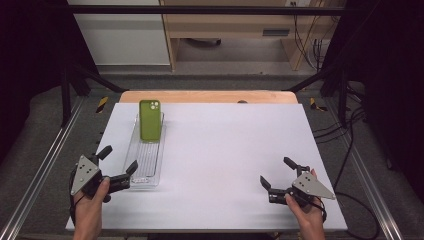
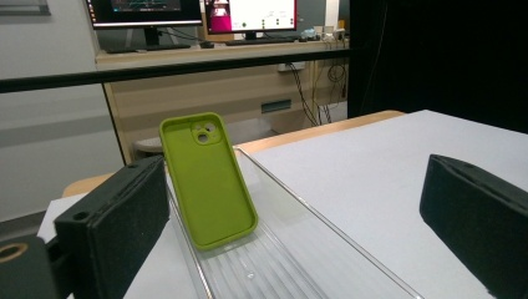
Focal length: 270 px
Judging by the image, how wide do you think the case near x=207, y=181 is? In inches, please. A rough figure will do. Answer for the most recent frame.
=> 3 inches
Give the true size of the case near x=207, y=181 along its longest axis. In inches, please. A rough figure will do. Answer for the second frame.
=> 6 inches
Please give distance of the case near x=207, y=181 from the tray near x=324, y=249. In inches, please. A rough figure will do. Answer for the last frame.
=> 6 inches
